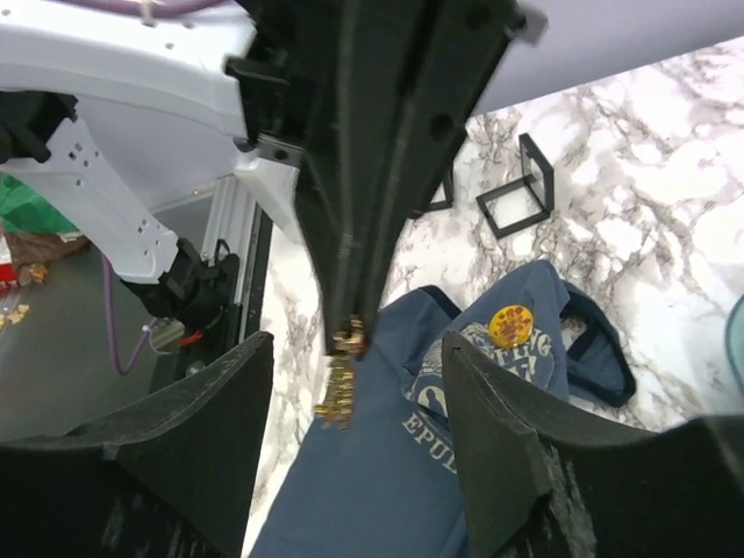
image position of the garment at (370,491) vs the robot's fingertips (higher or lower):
Lower.
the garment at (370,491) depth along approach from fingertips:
5.1 centimeters.
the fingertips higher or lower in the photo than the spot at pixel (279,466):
Higher.
